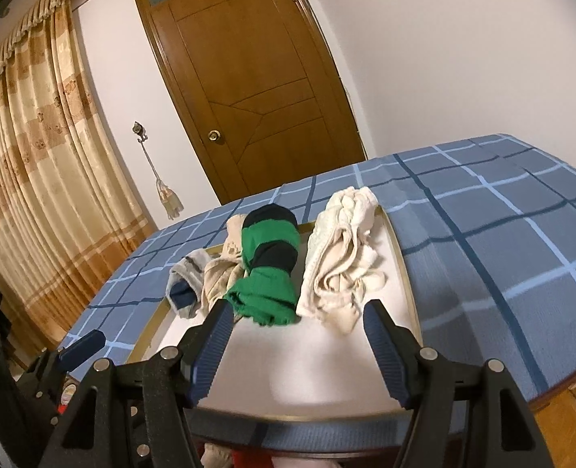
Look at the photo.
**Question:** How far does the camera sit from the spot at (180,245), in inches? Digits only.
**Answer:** 21.8

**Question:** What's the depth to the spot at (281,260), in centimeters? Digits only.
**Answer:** 24.7

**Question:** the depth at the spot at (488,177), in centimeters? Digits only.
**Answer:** 30.6

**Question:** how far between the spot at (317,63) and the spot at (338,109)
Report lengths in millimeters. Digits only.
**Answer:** 281

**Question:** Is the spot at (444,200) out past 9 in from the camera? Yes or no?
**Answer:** yes

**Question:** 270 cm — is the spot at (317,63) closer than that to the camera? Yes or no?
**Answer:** yes

